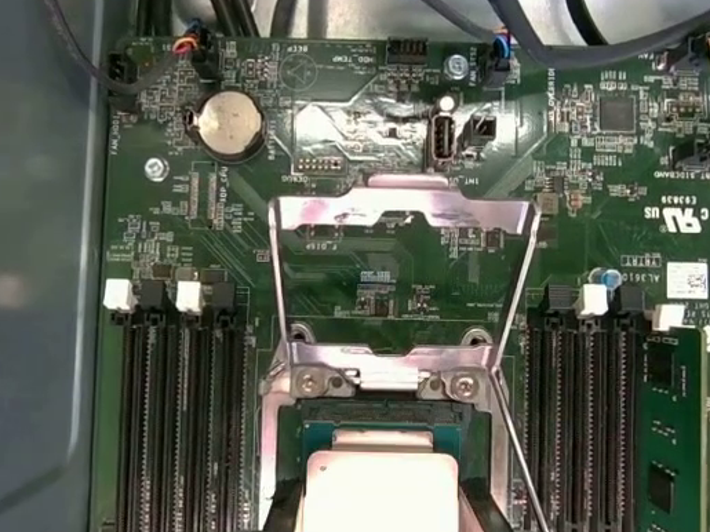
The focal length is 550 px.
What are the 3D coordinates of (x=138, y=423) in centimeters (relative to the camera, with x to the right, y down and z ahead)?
(-6.6, 4.8, 16.5)

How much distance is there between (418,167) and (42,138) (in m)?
0.107

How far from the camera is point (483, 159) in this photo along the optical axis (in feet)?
0.571

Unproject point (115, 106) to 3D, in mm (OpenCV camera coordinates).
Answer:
(-75, -50, 170)

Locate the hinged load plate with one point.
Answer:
[393, 218]

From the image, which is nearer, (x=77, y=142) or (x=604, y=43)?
(x=77, y=142)

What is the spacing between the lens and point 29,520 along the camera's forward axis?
139 millimetres

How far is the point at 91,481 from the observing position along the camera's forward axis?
0.541 ft

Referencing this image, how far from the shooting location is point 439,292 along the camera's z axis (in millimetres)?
171

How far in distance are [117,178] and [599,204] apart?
0.153 m

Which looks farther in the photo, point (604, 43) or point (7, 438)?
point (604, 43)

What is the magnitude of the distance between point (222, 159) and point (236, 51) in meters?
0.036

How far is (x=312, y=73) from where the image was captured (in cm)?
17.5

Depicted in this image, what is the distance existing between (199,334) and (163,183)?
0.049 meters

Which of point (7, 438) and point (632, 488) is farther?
point (632, 488)

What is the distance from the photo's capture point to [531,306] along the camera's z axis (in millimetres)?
169

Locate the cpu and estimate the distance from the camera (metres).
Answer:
(374, 520), 0.149 metres

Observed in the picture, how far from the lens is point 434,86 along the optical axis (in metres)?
0.175

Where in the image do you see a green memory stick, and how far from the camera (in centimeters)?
(669, 445), 14.9 centimeters

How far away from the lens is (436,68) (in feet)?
0.576
